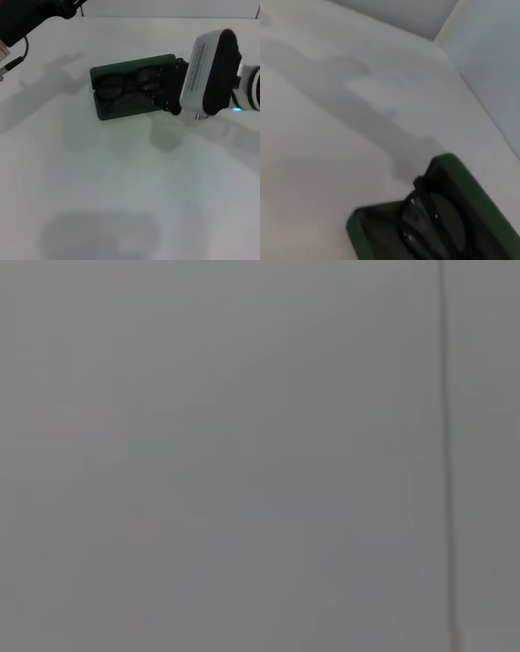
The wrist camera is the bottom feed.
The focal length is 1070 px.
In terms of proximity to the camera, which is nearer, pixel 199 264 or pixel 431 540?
pixel 199 264

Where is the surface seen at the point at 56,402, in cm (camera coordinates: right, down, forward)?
(-7.3, -2.0, 39.4)

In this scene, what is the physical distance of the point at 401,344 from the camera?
1.827 ft

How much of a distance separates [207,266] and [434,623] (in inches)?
8.58

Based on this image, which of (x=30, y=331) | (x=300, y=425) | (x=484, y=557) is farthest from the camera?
(x=484, y=557)

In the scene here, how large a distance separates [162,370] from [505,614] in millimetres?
268

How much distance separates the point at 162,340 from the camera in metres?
0.434

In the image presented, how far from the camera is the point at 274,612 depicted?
0.461m

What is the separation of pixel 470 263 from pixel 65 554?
1.097 ft

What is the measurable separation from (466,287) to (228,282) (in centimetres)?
20.0

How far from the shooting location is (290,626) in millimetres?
467

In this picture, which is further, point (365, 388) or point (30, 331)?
point (365, 388)

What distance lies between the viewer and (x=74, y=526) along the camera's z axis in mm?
393

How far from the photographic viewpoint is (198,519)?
17.16 inches

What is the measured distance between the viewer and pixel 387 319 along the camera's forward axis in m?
0.550

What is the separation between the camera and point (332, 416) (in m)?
0.506

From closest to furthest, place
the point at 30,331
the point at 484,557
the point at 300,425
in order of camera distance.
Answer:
the point at 30,331 → the point at 300,425 → the point at 484,557

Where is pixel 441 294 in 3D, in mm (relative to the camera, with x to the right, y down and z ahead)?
(102, -91, 593)

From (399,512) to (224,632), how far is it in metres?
0.134

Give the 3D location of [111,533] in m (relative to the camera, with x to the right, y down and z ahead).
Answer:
(-0.054, 0.028, 0.404)

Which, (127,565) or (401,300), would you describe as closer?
(127,565)

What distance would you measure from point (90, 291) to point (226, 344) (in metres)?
0.071

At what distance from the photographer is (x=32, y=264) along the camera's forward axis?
39.3 centimetres
